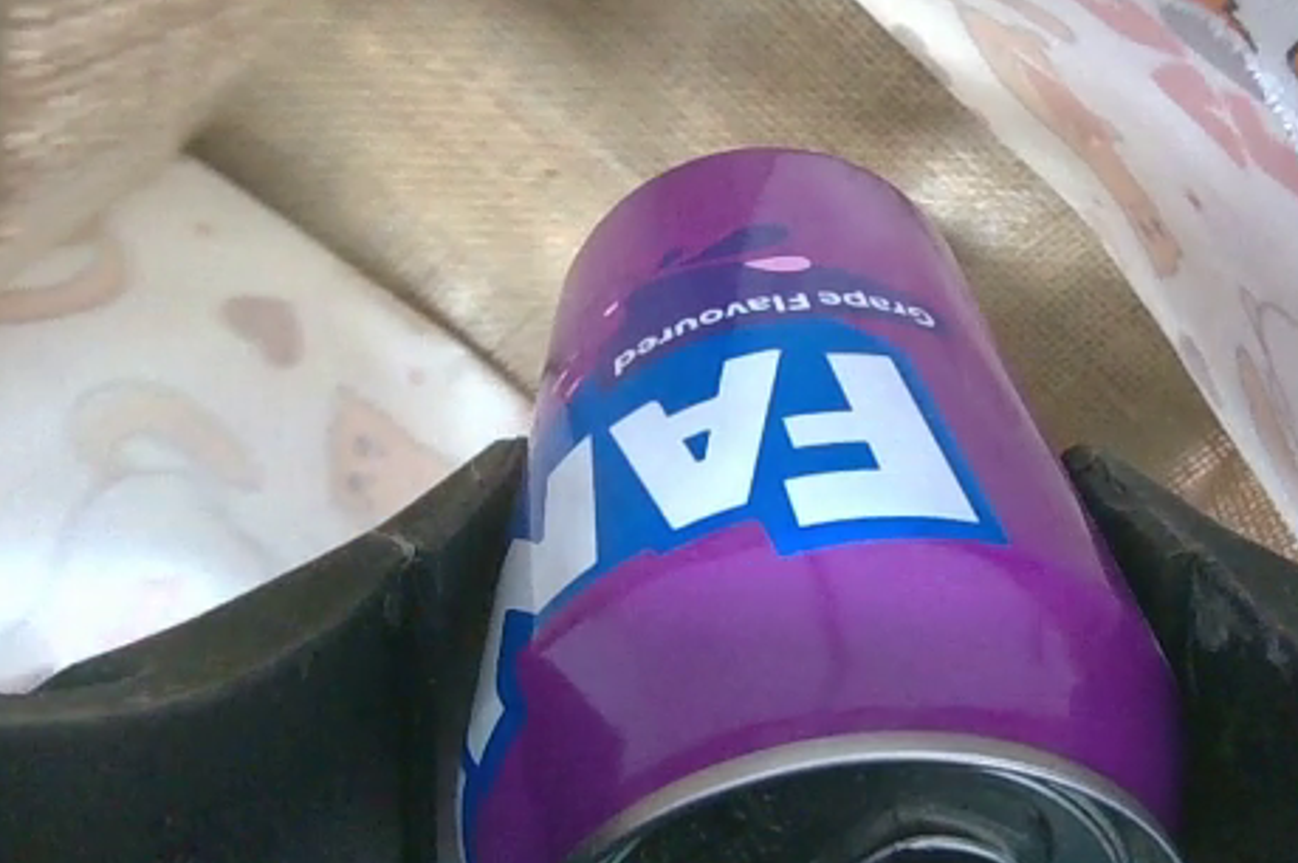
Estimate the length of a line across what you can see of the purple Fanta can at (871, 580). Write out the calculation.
Physical size: about 5.6 cm
Edge pixels: (503, 580), (1121, 580)
Size in pixels = 1121 - 503 = 618 px
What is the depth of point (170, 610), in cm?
16.2
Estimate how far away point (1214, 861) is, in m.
0.093
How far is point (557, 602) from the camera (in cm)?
9.2
